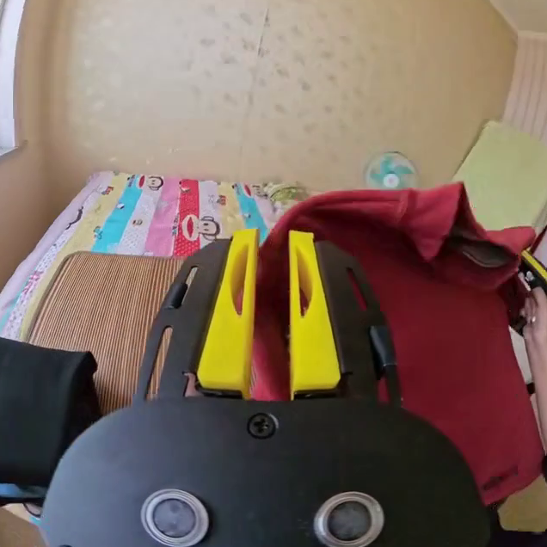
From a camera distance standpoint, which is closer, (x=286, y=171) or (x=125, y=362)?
(x=125, y=362)

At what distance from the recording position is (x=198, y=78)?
0.933 metres

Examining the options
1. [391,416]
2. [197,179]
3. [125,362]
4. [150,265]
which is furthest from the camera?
[197,179]

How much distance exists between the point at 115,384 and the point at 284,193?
46.82 inches

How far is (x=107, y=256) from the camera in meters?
0.718

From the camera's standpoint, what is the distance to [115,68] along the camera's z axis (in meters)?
0.771

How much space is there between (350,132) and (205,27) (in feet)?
3.475

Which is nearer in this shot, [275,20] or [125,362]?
[125,362]

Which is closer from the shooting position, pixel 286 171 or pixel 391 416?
pixel 391 416

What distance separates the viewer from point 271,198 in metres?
1.322

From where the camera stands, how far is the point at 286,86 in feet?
3.484

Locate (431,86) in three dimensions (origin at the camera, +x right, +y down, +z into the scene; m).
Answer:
(1.177, -1.316, 1.189)

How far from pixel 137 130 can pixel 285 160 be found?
0.895m

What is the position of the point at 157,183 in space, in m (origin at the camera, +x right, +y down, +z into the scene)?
(-0.638, -0.475, 1.174)

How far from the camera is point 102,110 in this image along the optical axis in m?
0.904

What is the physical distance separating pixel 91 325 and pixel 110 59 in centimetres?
125.7

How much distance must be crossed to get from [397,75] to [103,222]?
6.203 ft

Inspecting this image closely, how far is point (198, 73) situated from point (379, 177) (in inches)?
48.44

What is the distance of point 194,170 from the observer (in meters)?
1.277

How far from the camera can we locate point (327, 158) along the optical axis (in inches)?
55.92

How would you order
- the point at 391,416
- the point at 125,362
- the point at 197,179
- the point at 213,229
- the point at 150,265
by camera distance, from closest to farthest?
the point at 391,416 → the point at 125,362 → the point at 150,265 → the point at 213,229 → the point at 197,179

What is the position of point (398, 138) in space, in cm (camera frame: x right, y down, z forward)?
(91.8, -94.5, 143.4)

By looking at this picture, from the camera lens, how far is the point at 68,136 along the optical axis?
92.9 cm
